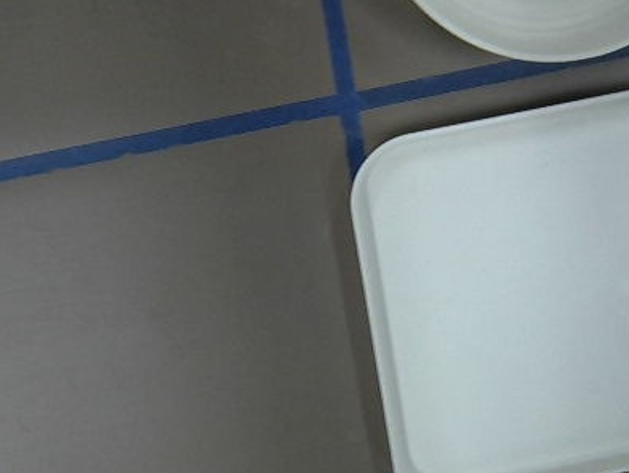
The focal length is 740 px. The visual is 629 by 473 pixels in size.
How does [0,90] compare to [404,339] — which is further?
[404,339]

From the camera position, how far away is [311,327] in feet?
1.36

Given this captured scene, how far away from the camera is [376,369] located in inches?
16.67

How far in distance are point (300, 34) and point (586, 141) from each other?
164 millimetres

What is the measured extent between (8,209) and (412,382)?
23.8 centimetres

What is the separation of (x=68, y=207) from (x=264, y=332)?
123 millimetres

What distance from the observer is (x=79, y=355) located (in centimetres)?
40.6

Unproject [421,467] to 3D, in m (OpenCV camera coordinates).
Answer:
(0.064, 0.138, 0.439)

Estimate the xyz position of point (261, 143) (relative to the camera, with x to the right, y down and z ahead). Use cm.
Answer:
(-2.7, -4.8, 38.9)

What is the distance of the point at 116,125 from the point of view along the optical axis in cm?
38.0

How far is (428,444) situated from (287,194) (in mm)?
171

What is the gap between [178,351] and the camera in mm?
410

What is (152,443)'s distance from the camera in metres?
0.42

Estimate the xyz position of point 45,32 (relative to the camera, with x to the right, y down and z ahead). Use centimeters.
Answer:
(-13.0, -9.9, 36.8)

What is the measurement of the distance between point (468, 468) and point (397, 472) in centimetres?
4.7

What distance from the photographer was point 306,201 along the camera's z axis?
1.305ft

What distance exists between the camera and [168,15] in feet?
1.22

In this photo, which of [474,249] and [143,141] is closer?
[143,141]

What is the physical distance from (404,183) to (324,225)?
1.90 inches

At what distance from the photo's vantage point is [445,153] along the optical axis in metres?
0.40
